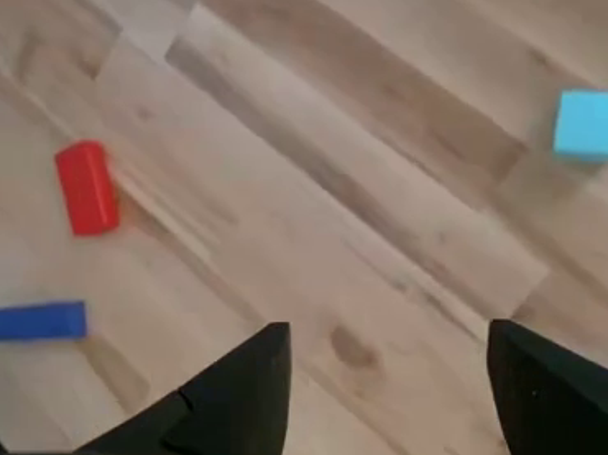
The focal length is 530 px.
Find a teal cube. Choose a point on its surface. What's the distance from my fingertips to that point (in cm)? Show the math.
Where the fingertips would meet: pixel (397, 342), depth ≈ 10.9 cm
Teal cube: pixel (592, 124), depth ≈ 25.0 cm
Ahead = object depth - fingertip depth = 25.0 - 10.9 = 14.1 cm
Right of the fingertips ≈ 10.5 cm
Down from the fingertips ≈ -7.9 cm
Distance = sqrt(ahead^2 + right^2 + down^2) = sqrt(14.1^2 + 10.5^2 + (-7.9)^2) = 19.3 cm
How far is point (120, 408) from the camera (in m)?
0.37
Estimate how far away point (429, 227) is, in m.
0.30
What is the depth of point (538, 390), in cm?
8.3
